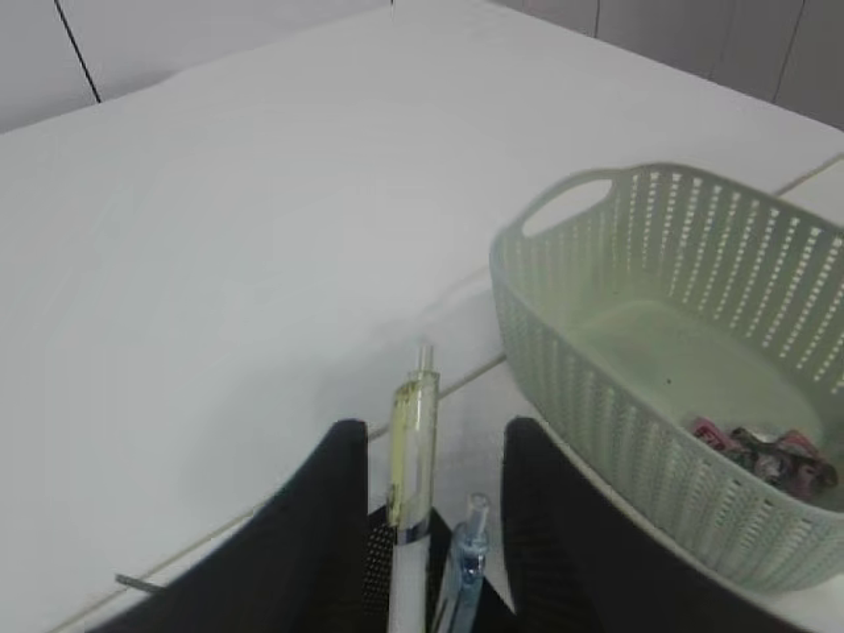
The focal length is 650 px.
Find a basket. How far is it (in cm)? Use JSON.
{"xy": [621, 394], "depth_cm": 26.3}
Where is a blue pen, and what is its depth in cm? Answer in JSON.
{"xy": [464, 541], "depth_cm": 19.0}
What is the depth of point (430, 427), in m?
0.208
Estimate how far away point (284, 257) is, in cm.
49.4
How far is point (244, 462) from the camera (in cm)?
35.8
